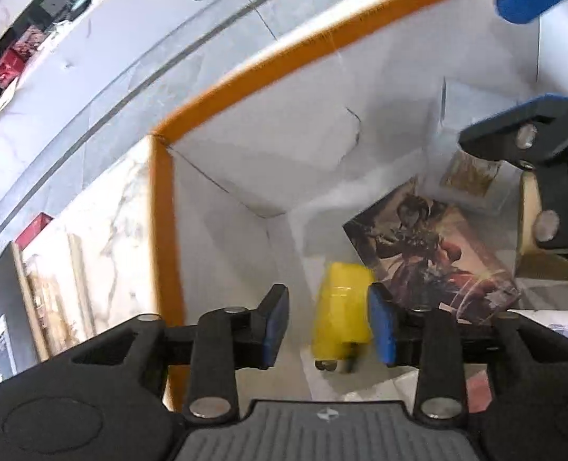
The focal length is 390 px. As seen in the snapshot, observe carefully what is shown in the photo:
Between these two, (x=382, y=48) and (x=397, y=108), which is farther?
(x=397, y=108)

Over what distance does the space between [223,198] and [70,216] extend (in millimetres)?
294

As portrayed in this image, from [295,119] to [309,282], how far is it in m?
0.102

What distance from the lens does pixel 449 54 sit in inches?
7.10

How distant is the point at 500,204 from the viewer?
0.613 ft

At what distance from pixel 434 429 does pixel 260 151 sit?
0.187 metres

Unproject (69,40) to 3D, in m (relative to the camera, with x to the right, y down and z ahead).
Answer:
(-0.852, -0.703, 1.233)

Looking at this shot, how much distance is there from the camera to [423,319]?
0.322ft

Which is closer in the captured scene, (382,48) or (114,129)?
(382,48)

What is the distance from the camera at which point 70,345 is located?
308 mm

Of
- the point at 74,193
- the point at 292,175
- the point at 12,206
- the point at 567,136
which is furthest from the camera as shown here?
the point at 12,206

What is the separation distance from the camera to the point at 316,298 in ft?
0.790

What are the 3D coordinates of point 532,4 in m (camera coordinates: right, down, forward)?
(0.095, -0.087, 0.112)

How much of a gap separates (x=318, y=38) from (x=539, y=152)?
0.120 meters

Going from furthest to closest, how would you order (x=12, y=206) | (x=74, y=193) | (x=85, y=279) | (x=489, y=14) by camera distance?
(x=12, y=206)
(x=74, y=193)
(x=85, y=279)
(x=489, y=14)

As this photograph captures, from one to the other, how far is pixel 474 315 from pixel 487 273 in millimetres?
22

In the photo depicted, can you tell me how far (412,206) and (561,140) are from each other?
131 mm

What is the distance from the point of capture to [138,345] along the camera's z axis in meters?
0.085

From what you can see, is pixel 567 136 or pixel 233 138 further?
pixel 233 138

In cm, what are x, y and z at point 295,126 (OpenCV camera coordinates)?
(0.6, -5.6, 21.0)

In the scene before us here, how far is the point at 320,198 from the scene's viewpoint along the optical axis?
0.872ft

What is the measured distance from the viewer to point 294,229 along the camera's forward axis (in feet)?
0.871

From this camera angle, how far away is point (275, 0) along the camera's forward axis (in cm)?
115.4
